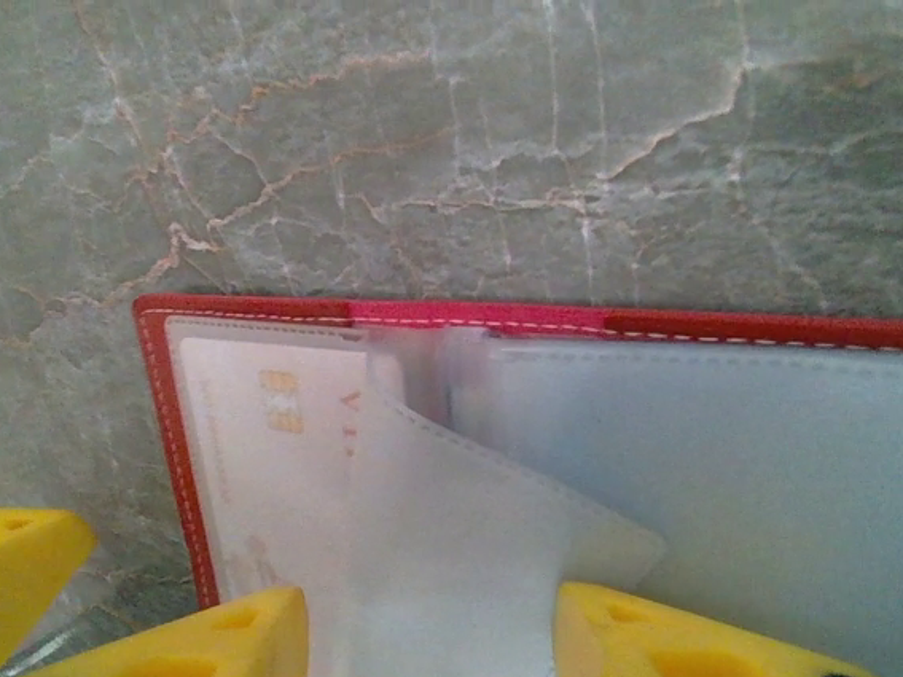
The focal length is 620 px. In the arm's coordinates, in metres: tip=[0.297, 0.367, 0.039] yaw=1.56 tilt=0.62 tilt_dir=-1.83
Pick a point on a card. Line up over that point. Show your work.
Card: at (268, 462)
Where the gripper would land: (470, 571)
Offset right in the picture ≈ -0.048 m
Offset up in the picture ≈ 0.006 m
Picture right, in the arm's axes = (cos(yaw), sin(yaw)) = (cos(1.56), sin(1.56)) = (0.011, 1.000)
Picture up, in the arm's axes = (-sin(yaw), cos(yaw)) = (-1.000, 0.011)
Move = offset right × picture right + offset up × picture up = -0.048 × (0.011, 1.000) + 0.006 × (-1.000, 0.011) = (-0.007, -0.048) m
New position = tip + move = (0.297, 0.367) + (-0.007, -0.048) = (0.290, 0.319) m
Distance to move = √((-0.007)² + (-0.048)²) = 0.049 m
Lined up already (within 0.02 m)? 0.049 ≥ 0.02, so no
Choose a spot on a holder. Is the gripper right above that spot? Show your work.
Holder: at (183, 465)
Where the gripper would land: (470, 571)
Offset right in the picture ≈ -0.079 m
Offset up in the picture ≈ -0.003 m
Picture right, in the arm's axes = (cos(yaw), sin(yaw)) = (cos(1.56), sin(1.56)) = (0.011, 1.000)
Picture up, in the arm's axes = (-sin(yaw), cos(yaw)) = (-1.000, 0.011)
Move = offset right × picture right + offset up × picture up = -0.079 × (0.011, 1.000) + (-0.003) × (-1.000, 0.011) = (0.002, -0.079) m
New position = tip + move = (0.297, 0.367) + (0.002, -0.079) = (0.299, 0.288) m
Distance to move = √(0.002² + (-0.079)²) = 0.079 m
Lined up (within 0.02 m)? 0.079 ≥ 0.02, so no
